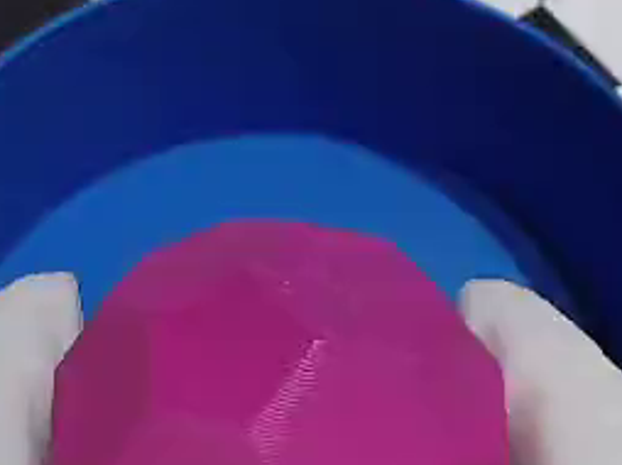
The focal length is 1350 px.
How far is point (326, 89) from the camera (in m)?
0.20
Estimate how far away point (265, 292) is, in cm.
9.2
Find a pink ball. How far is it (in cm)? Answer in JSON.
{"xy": [280, 446], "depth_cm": 8.3}
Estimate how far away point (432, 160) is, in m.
0.20
